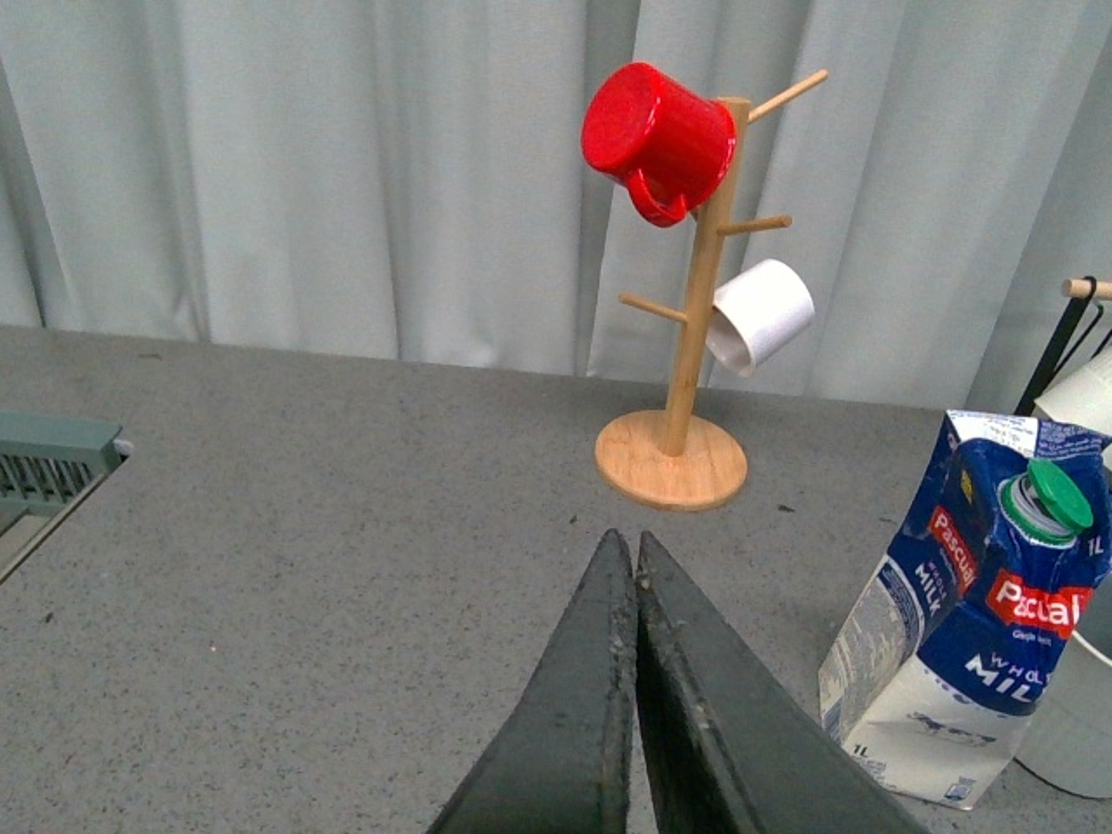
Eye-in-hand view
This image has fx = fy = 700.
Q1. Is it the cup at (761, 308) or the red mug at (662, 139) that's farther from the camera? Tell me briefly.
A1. The cup.

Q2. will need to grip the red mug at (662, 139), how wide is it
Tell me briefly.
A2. Looks like 9.3 cm.

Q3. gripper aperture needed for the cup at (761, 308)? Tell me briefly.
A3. 6.2 cm wide.

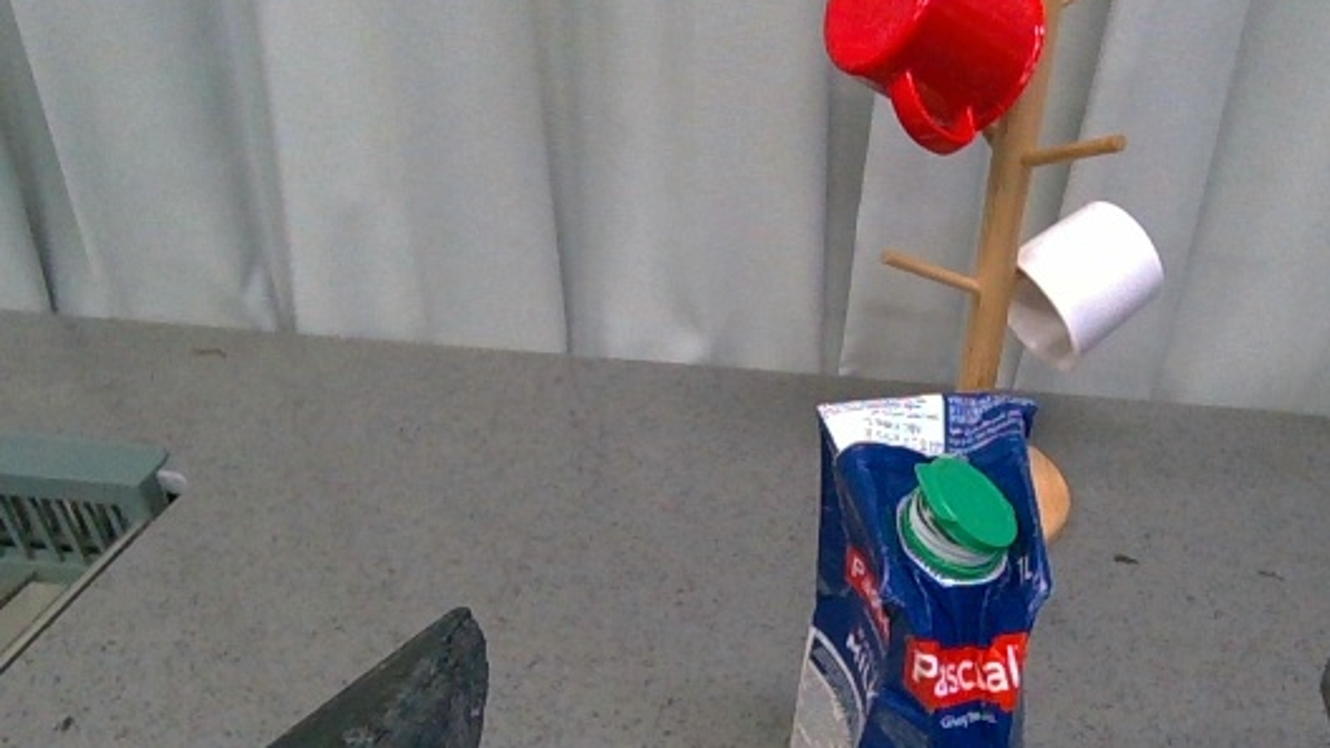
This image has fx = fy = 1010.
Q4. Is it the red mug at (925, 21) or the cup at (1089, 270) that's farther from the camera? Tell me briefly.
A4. The cup.

